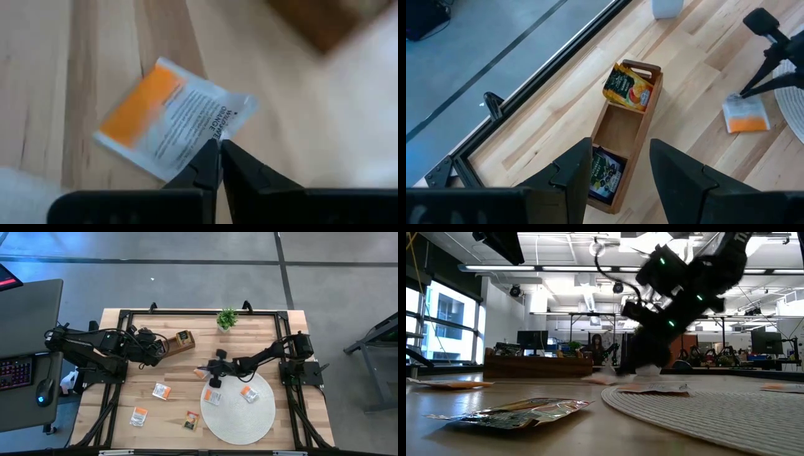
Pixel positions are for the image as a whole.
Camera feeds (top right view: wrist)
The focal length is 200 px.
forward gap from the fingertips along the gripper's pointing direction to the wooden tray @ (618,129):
24.4 centimeters
